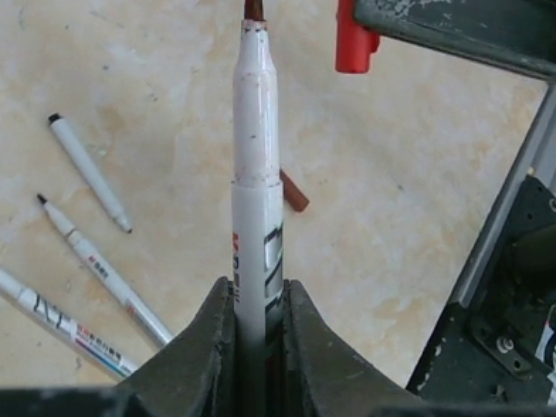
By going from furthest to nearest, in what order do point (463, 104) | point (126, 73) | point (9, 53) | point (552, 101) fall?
point (552, 101)
point (463, 104)
point (126, 73)
point (9, 53)

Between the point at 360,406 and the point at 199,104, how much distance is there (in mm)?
344

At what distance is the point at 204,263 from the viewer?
354 mm

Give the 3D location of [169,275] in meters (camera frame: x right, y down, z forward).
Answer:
(-0.067, 0.042, 0.339)

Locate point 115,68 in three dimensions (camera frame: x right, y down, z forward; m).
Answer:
(-0.109, -0.093, 0.370)

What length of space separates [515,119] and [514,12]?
452 mm

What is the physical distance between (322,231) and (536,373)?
0.221 metres

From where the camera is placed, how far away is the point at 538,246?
46.1cm

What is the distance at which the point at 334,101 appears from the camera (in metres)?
0.461

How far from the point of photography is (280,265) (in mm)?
110

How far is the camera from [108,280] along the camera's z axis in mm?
311

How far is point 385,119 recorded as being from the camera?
0.484 m

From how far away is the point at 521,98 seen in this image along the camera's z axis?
23.72 inches

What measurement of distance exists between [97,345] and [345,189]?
0.223 metres

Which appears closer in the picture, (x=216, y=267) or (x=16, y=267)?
(x=16, y=267)

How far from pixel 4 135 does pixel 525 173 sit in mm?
470

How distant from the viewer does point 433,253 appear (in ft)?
1.505

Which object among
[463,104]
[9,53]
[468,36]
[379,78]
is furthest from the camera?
[463,104]

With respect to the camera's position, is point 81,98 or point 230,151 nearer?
point 81,98

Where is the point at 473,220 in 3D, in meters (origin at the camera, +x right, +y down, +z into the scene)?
(0.173, 0.011, 0.496)

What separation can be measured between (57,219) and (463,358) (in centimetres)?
31.4

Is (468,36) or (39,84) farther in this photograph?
(39,84)

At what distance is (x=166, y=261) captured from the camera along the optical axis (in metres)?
0.341
